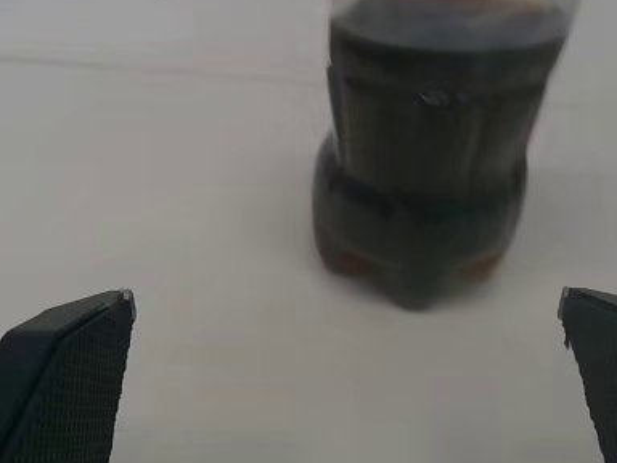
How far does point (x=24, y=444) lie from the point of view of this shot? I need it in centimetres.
Somewhere near 6.1 centimetres.
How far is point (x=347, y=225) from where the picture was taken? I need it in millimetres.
Roughly 201 millimetres from the viewpoint.
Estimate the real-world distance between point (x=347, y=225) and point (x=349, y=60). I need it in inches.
Looks like 2.1 inches.
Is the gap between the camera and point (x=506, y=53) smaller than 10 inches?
Yes.
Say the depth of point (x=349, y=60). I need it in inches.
That's 6.8 inches.
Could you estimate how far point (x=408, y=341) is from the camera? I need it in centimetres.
Roughly 19.8 centimetres.
